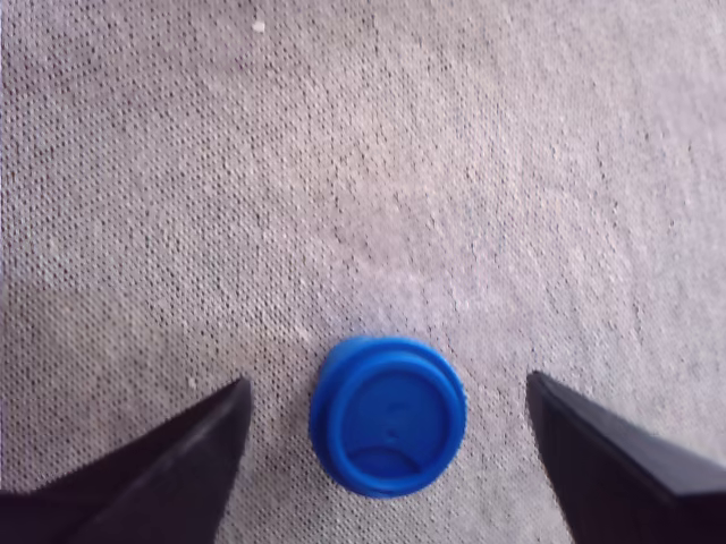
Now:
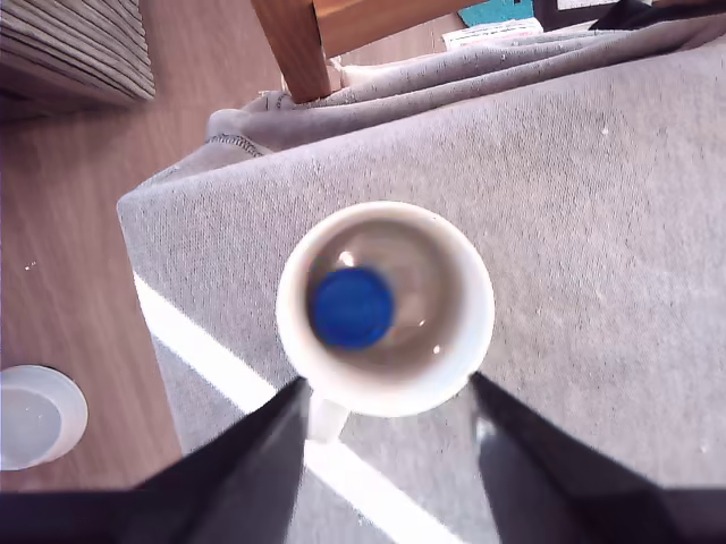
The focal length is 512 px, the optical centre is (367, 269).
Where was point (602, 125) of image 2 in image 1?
[253, 14]
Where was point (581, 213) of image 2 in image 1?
[242, 187]
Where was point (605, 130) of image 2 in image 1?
[259, 25]
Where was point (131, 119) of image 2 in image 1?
out of view
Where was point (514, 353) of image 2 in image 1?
hidden
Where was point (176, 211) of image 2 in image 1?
out of view
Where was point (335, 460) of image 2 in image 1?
out of view
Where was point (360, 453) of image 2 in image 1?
out of view
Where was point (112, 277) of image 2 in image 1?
out of view
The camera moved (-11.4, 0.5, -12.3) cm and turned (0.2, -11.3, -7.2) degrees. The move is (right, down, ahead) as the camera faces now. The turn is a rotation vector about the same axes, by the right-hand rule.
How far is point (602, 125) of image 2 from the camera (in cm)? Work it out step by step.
Match in image 1: (253, 14)
Lens distortion: small
Corrected for the turn = (253, 14) rotated by (-0.2, 11.3, 7.2) degrees = (387, 15)
Disparity in x = 387 - 602 = -215 px
Pixels from centre = 387 - 367 = 20 px
Depth = (focal length * move right - pixels from centre * move ahead) / disparity = (512 * (-11.4) - 20 * (-12.3)) / (-215) = (-5836.8 - (-246)) / (-215) = -5590.8 / (-215) = 26.0 cm
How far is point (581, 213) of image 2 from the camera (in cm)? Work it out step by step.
Match in image 1: (242, 187)
Lens distortion: small
Corrected for the turn = (242, 187) rotated by (-0.2, 11.3, 7.2) degrees = (356, 183)
Disparity in x = 356 - 581 = -225 px
Pixels from centre = 356 - 367 = -11 px
Depth = (focal length * move right - pixels from centre * move ahead) / disparity = (512 * (-11.4) - (-11) * (-12.3)) / (-225) = (-5836.8 - 135.3) / (-225) = -5972.1 / (-225) = 26.5 cm
